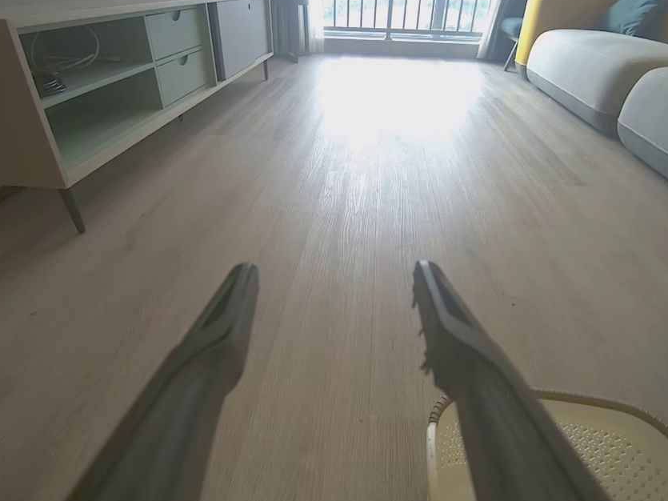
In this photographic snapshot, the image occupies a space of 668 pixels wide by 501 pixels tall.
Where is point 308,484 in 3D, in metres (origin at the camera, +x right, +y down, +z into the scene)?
(-0.035, 0.320, 0.551)

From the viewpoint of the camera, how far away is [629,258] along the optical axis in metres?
0.95

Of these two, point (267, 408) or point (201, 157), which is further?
point (201, 157)

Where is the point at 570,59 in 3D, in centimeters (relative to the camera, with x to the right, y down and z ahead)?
(121.9, -98.4, 189.4)

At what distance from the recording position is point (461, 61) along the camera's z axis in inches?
126.55

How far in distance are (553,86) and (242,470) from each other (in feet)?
7.86

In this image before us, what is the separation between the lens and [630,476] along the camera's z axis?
1.553 ft

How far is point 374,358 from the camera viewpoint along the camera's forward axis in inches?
28.42

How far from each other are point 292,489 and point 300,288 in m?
0.41

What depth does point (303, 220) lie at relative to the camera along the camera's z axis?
1112mm

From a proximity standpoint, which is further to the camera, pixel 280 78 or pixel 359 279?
pixel 280 78

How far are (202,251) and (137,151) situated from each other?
802mm

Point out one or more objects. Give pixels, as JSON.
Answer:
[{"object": "low TV cabinet", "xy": [38, 86]}]

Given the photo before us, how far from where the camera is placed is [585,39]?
1900mm

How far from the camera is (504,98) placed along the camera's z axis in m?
2.25

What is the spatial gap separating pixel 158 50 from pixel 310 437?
4.180ft

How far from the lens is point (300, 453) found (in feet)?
1.92
